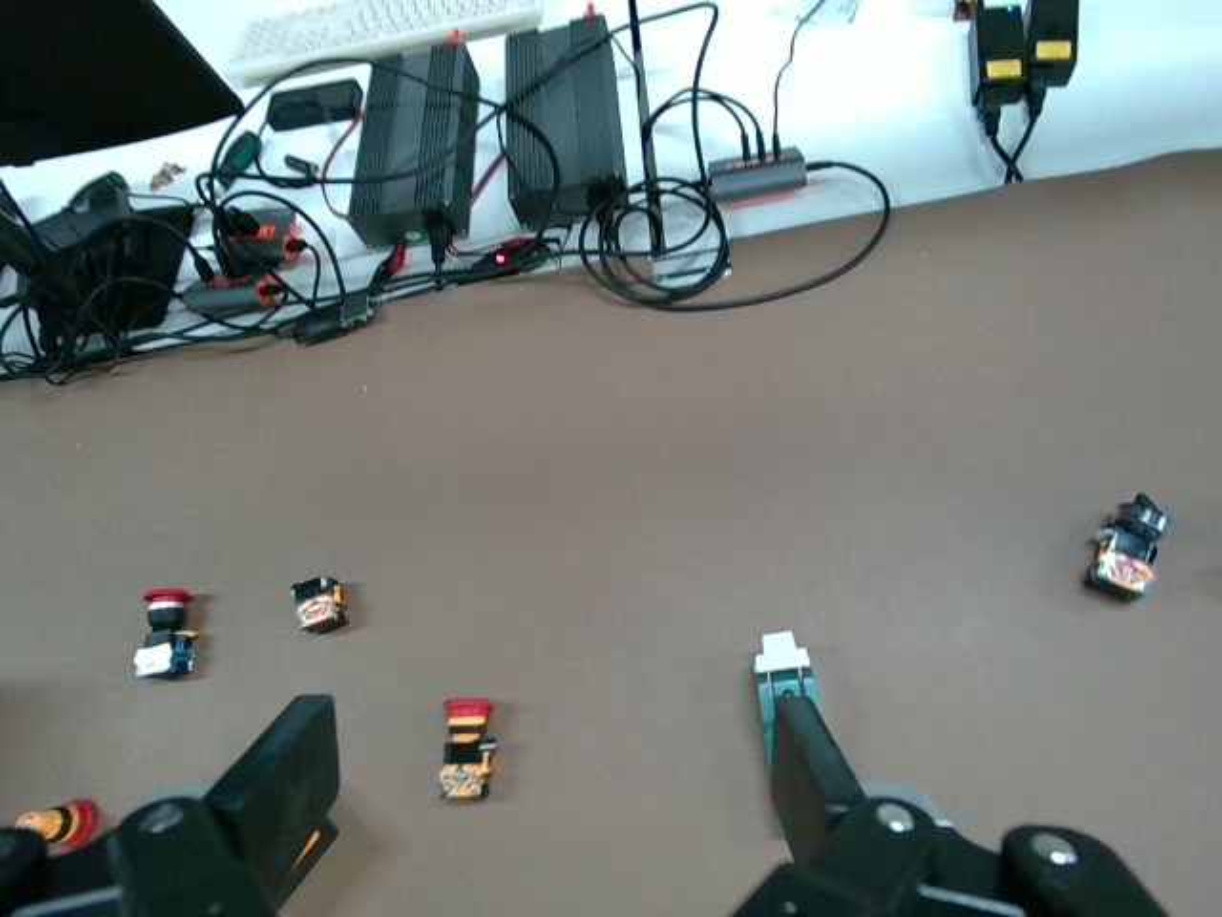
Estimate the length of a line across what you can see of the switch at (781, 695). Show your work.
Physical span ≈ 4.4 cm
Edges: (757, 699), (817, 691)
Apparent span = sqrt((817 - 757)^2 + (699 - 691)^2) = 61 px
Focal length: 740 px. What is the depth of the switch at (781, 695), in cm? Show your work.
Distance from the camera = focal length * physical span / apparent span = 740 * 4.4 / 61 = 53.4 cm
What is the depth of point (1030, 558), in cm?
57.7
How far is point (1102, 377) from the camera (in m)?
0.619
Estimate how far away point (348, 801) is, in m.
0.608
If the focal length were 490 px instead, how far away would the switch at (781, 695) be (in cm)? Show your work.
Distance from the camera = focal length * physical span / apparent span = 490 * 4.4 / 61 = 35.3 cm
